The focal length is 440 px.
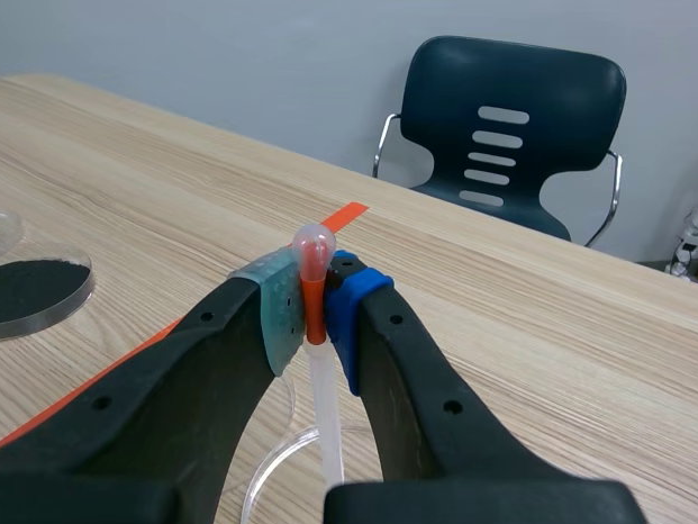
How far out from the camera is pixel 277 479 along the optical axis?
0.677 ft

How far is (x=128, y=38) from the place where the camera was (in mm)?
906

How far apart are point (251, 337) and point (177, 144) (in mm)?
498

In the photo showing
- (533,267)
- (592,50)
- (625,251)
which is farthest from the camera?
(625,251)

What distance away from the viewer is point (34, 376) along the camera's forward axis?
0.801 feet

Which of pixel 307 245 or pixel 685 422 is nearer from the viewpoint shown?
pixel 307 245

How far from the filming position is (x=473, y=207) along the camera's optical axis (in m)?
1.028

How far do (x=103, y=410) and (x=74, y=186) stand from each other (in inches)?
17.38

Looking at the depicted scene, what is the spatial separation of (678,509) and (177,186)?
1.475 ft

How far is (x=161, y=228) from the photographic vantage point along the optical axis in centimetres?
37.5

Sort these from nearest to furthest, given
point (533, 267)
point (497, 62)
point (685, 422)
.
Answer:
point (685, 422)
point (533, 267)
point (497, 62)

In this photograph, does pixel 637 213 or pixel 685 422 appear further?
pixel 637 213

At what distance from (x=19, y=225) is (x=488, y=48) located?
87.5 cm

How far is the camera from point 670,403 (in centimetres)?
26.1

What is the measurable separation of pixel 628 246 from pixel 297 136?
3.636ft

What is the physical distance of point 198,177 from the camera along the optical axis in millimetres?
461

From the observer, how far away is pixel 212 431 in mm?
83

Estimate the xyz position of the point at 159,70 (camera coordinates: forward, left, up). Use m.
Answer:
(0.952, 0.414, 0.418)

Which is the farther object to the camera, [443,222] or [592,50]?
[592,50]

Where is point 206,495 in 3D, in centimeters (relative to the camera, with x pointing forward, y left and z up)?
(8.2, 2.7, -4.3)

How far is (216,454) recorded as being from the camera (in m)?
0.085

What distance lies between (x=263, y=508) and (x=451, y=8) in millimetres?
1012

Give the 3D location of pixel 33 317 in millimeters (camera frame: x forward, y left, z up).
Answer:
(276, 199, -35)
